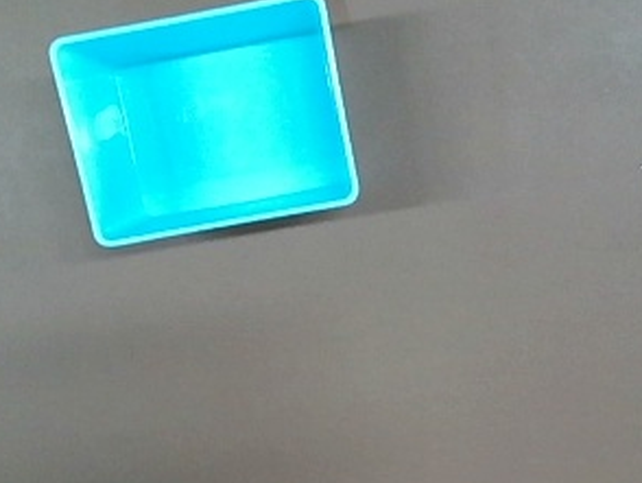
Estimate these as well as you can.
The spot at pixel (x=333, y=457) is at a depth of 54.4 centimeters.
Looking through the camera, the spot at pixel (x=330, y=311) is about 53.4 centimeters away.
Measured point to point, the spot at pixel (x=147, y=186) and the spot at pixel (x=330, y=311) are 13.5 centimeters apart.
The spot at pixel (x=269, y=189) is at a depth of 53.0 centimeters.
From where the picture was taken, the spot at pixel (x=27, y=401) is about 55.8 centimeters away.
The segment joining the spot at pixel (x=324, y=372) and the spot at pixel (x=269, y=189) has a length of 12.0 centimeters.
